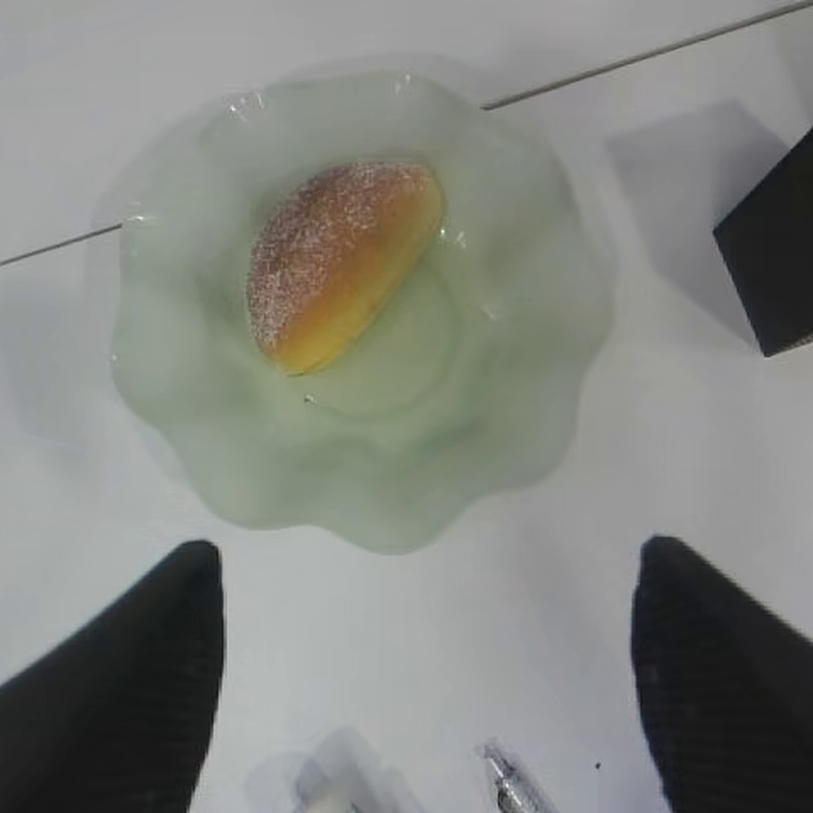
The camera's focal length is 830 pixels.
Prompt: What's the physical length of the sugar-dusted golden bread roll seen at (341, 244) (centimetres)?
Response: Roughly 10.7 cm at its longest.

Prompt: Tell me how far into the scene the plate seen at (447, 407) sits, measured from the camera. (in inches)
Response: About 16.1 in.

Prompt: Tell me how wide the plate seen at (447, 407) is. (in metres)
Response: Looks like 0.213 m.

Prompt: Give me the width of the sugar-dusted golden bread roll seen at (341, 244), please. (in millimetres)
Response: Just about 64 mm.

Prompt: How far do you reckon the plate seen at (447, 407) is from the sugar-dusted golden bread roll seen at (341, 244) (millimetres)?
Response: About 100 mm, straight-line.

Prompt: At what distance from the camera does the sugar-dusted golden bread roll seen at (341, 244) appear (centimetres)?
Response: 35.9 cm, roughly.

